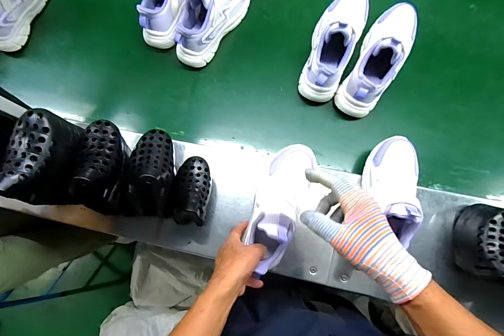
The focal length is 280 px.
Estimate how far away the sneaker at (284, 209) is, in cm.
49.3
